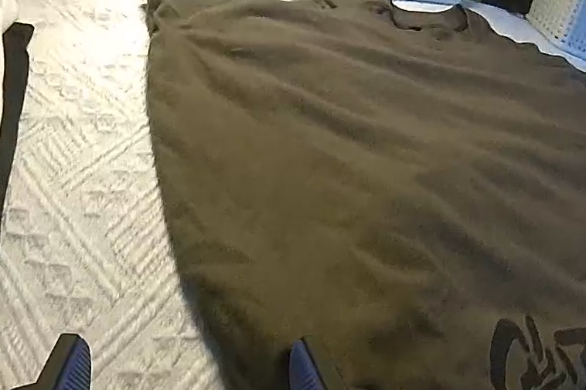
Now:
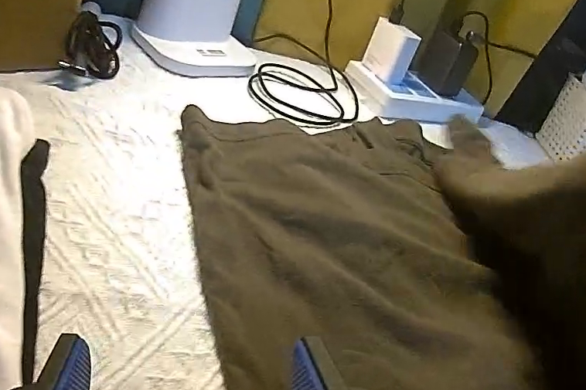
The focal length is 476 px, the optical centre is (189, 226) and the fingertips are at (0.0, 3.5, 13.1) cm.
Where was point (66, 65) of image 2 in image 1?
out of view
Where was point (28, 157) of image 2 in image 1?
[11, 28]
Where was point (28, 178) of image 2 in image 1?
[11, 43]
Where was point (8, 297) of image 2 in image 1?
out of view
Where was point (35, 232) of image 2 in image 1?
[18, 79]
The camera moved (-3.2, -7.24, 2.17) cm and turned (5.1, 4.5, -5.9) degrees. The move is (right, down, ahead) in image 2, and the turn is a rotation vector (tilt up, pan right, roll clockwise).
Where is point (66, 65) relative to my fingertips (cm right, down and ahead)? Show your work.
Same point in image 1: out of view, so can't triangulate
Depth by eye ≈ 30.9 cm
Right of the camera ≈ -8.5 cm
Down from the camera ≈ -11.2 cm
From the fingertips = (right, down, depth) - fingertips = (-8.5, -11.2, 30.9) - (0.0, 3.5, 13.1) = (-8.5, -14.7, 17.8) cm
Would closing now pinch that exact spot? no
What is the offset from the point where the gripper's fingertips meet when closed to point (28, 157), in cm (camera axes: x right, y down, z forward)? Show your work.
Same point in image 1: (11, 28)
Lens distortion: too large to triangulate
Depth by eye ≈ 23.9 cm
Right of the camera ≈ -8.5 cm
Down from the camera ≈ -3.7 cm
From the fingertips = (right, down, depth) - fingertips = (-8.5, -3.7, 23.9) - (0.0, 3.5, 13.1) = (-8.5, -7.2, 10.8) cm
Would closing now pinch that exact spot? no
